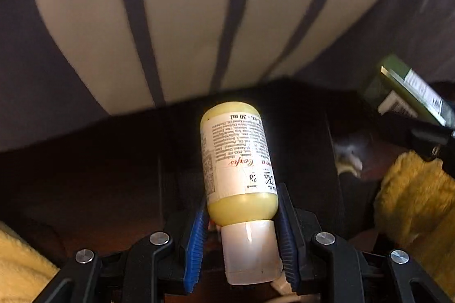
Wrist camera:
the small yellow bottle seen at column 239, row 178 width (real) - 28 mm
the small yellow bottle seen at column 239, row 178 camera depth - 97 mm
